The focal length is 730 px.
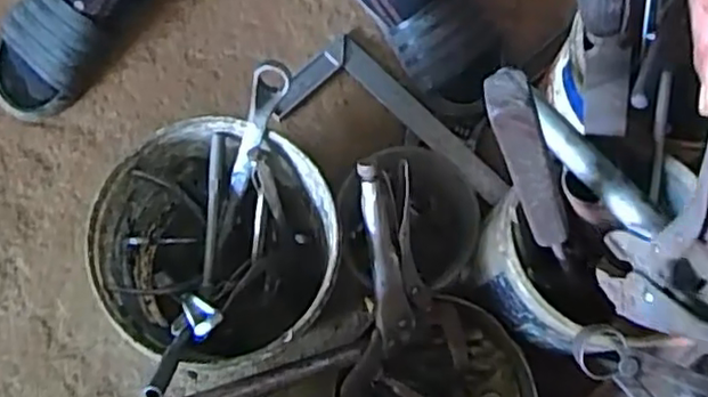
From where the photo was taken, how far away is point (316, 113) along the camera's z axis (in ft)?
2.65

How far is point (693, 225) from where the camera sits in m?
0.42

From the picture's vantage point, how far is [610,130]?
0.56m

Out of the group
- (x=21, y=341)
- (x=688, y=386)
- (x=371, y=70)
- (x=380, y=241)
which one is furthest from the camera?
(x=371, y=70)

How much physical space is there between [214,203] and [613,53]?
1.115ft

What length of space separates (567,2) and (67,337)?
0.67 metres

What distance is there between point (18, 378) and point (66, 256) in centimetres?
12.7

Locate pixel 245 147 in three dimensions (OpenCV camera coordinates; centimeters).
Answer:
(-9.0, -4.2, 60.7)

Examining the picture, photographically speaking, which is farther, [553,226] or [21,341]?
[21,341]

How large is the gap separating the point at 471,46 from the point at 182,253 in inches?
14.67

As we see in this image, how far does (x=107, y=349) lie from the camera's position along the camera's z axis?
0.74 metres

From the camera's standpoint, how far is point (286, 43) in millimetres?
825

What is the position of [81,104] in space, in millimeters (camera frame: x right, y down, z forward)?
(-297, -102, 792)

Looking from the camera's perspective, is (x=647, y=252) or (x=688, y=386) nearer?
(x=688, y=386)

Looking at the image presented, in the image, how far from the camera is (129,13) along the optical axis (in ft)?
2.68

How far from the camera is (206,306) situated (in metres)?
0.56

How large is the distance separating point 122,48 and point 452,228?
41.5cm

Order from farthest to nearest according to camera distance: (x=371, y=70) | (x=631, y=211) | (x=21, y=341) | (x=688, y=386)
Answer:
(x=371, y=70) > (x=21, y=341) > (x=631, y=211) > (x=688, y=386)

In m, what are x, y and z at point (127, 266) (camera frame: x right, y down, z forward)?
(-0.205, 0.061, 0.658)

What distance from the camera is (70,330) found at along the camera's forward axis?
738 mm

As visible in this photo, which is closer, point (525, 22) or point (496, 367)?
point (496, 367)

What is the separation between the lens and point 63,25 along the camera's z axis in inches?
29.59

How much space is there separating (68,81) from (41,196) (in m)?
0.12
